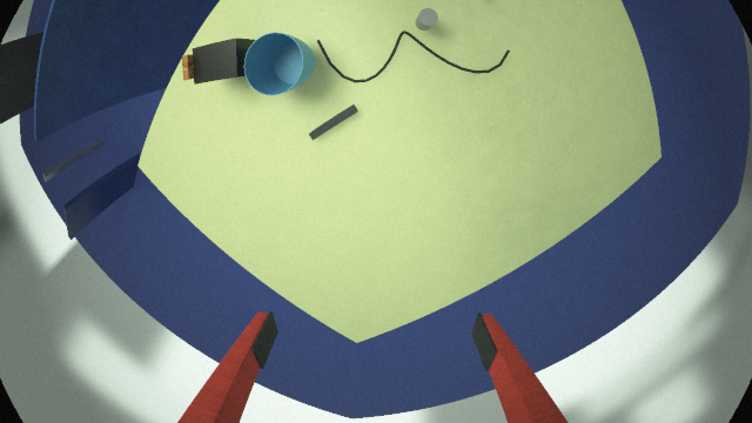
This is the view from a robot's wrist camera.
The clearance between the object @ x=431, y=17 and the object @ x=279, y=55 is 0.172 meters.
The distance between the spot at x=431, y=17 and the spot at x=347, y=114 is 0.219 meters.
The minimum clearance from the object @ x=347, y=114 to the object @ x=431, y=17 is 0.178 meters.
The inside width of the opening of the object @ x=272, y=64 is 0.094 meters.
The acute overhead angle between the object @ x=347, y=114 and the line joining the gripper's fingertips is 32°.
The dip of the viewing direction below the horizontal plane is 58°.
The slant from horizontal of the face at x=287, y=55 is 0°.
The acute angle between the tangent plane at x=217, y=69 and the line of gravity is 90°.
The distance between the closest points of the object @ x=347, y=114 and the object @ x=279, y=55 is 0.083 meters.
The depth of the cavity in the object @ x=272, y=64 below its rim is 0.091 meters.
